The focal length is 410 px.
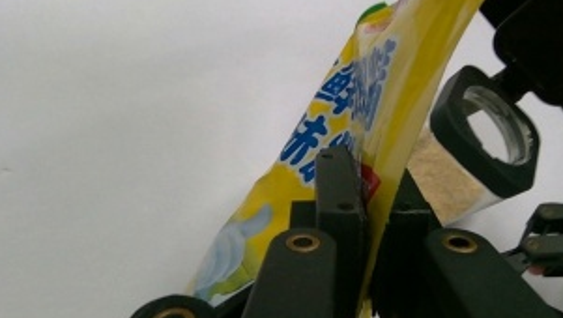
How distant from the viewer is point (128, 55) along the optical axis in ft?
0.819

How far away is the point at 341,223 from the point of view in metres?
0.080

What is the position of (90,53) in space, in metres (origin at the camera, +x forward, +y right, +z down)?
(0.240, -0.107, -0.059)

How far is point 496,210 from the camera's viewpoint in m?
0.333

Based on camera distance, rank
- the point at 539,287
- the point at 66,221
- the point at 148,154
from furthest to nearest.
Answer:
the point at 539,287 → the point at 148,154 → the point at 66,221

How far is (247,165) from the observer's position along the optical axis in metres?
0.249

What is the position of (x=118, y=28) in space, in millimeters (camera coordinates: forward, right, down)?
(255, -97, -78)

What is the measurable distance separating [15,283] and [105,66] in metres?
0.123

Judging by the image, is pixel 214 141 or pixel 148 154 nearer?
pixel 148 154

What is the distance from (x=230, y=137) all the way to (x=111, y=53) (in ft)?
0.273

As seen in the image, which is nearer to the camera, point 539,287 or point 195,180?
point 195,180

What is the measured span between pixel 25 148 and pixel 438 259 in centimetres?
20.0

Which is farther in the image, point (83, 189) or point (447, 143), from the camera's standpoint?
point (447, 143)

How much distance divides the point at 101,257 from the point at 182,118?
9.0cm

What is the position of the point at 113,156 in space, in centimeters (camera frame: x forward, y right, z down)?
(21.7, -8.6, -0.1)

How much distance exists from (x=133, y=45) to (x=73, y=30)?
32 mm

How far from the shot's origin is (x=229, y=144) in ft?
0.821

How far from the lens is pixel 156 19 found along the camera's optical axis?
27.1 centimetres

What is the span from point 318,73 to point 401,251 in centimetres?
24.9

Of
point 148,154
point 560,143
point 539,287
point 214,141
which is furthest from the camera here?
point 560,143

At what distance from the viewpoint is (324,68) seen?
12.56 inches

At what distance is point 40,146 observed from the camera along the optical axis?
0.204 metres

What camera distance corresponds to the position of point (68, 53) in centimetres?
23.4
